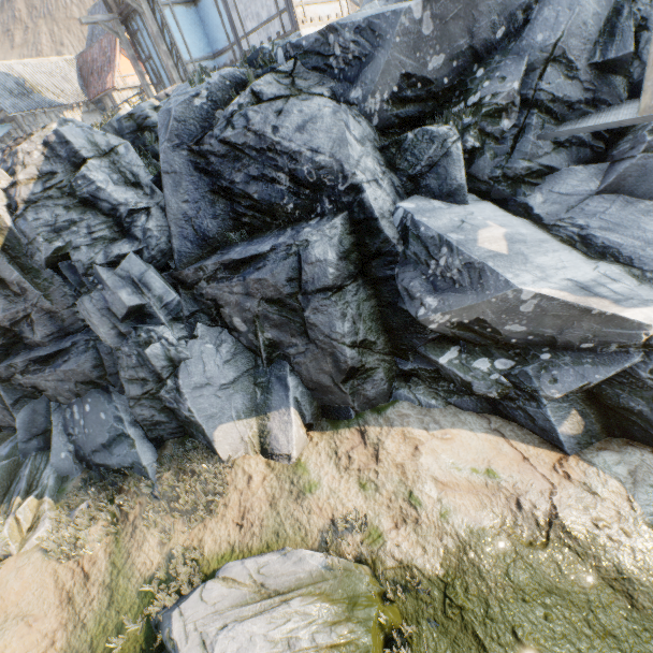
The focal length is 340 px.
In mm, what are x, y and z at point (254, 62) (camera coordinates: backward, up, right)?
(-8254, 6357, -1752)

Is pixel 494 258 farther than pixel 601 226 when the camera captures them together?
No

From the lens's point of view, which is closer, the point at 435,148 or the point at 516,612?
the point at 516,612

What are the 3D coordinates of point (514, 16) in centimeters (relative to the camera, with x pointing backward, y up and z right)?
(-721, 648, 394)

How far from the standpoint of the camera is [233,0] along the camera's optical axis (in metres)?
12.1

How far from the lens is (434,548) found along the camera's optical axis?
6.38 m

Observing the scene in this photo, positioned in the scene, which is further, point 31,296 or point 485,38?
point 31,296

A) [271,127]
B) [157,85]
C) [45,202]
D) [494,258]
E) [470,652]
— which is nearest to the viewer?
[470,652]

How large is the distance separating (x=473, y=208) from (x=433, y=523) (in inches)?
261

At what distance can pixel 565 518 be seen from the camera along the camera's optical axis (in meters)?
6.37

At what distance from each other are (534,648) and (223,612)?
503cm

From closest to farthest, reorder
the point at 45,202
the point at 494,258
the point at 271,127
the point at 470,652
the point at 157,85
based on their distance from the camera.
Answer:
the point at 470,652 < the point at 494,258 < the point at 271,127 < the point at 45,202 < the point at 157,85

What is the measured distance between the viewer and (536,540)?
6295 mm

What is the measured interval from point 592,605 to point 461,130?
9.32m

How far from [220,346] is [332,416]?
3349mm

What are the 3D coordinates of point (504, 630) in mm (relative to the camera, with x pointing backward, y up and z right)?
(-5471, -4812, 2806)

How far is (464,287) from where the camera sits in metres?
7.01

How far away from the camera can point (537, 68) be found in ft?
23.9

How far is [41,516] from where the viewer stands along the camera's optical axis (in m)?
8.30

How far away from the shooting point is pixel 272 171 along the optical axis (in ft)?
25.2

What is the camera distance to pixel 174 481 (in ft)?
27.2

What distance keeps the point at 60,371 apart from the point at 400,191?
9.80 meters

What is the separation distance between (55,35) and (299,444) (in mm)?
109493
